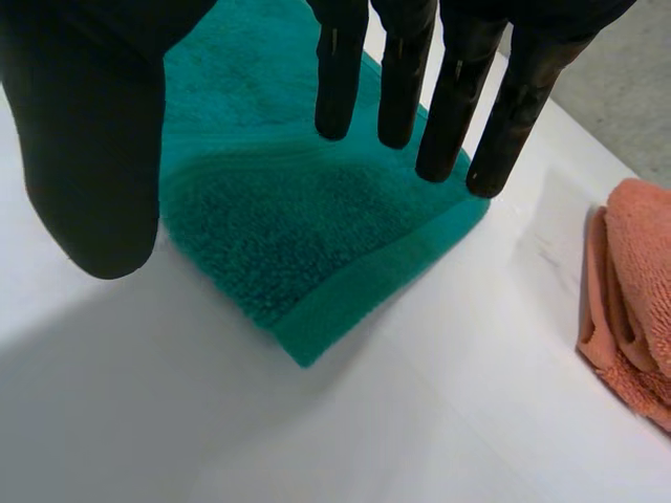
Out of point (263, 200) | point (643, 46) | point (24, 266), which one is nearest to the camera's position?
point (24, 266)

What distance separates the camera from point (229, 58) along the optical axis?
22.6 centimetres

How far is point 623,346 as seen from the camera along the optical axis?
0.215 metres

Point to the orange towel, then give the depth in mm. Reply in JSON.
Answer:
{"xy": [634, 304], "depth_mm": 218}

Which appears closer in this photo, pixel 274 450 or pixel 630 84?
pixel 274 450

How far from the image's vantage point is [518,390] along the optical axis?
18.4 centimetres

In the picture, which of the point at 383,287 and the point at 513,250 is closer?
the point at 383,287

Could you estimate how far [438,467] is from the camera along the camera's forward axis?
142mm

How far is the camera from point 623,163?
547 millimetres

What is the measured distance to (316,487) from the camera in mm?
120

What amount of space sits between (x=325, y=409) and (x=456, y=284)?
0.342 ft

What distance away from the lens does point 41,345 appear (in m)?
0.109

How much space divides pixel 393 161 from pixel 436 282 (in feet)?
0.267

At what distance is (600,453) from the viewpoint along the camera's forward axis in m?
0.185

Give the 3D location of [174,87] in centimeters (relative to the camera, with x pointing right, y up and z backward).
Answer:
(-7.4, 7.6, -19.4)

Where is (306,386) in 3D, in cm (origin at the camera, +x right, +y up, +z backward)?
(-0.8, -4.6, -13.8)

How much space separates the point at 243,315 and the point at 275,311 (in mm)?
12

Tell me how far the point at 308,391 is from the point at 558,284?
7.68 inches
